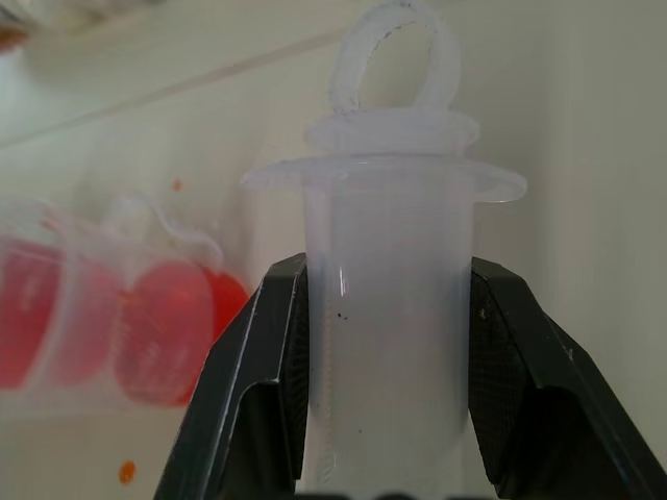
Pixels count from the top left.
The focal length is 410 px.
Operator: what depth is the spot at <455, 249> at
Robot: Approximately 8 cm.
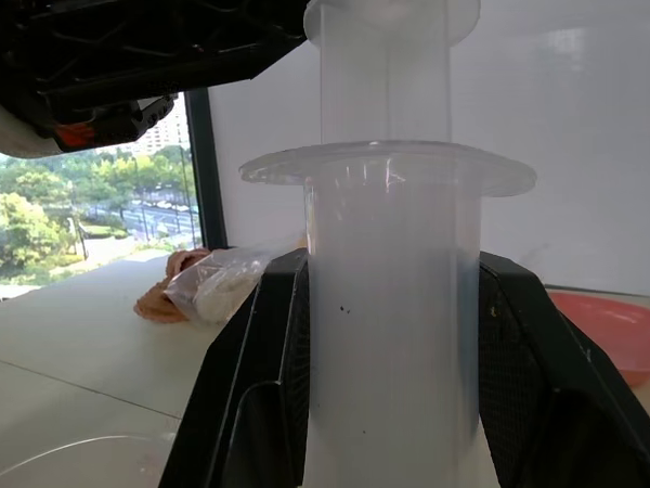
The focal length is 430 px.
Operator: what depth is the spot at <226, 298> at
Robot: Approximately 50 cm.
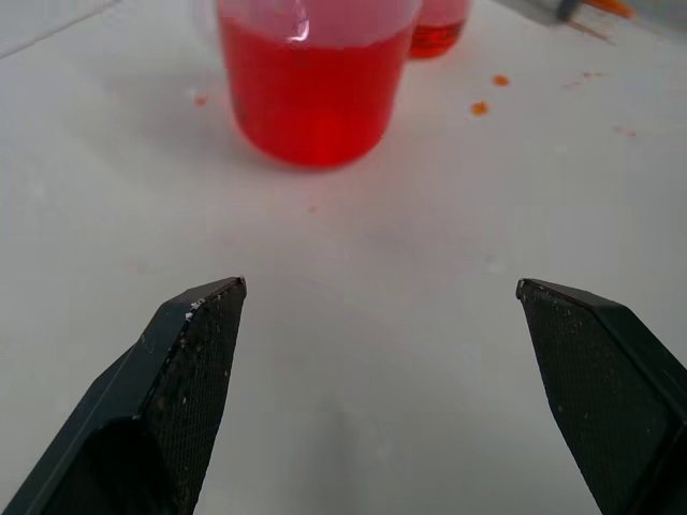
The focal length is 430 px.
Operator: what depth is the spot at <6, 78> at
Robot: Approximately 22 cm.
